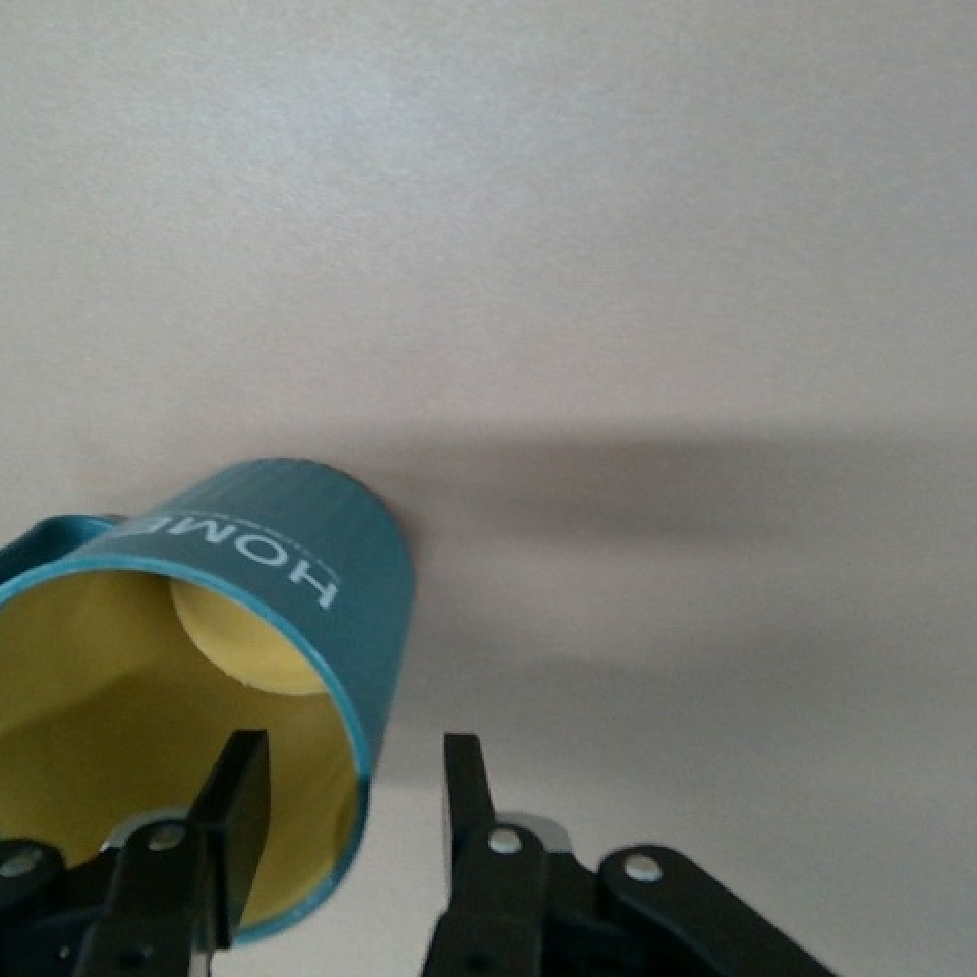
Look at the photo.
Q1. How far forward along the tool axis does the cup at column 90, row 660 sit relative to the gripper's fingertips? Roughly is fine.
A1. 4 cm.

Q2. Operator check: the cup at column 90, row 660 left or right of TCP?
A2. Left.

